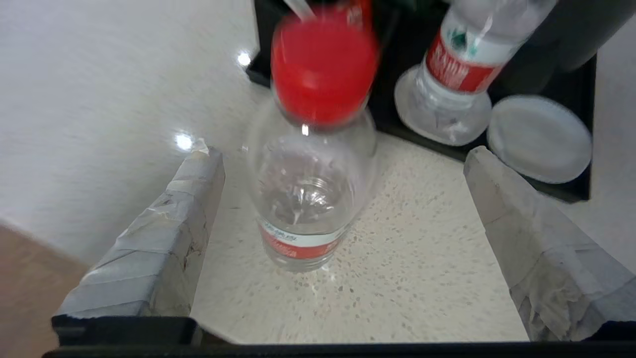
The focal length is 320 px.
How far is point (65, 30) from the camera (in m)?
0.347
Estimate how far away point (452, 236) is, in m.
0.279
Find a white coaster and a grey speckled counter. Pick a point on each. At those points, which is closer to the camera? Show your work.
White coaster: pixel (538, 139), depth ≈ 30.9 cm
Grey speckled counter: pixel (422, 259), depth ≈ 27.0 cm
Depths: 27.0 < 30.9
Answer: grey speckled counter
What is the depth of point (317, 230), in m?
0.156
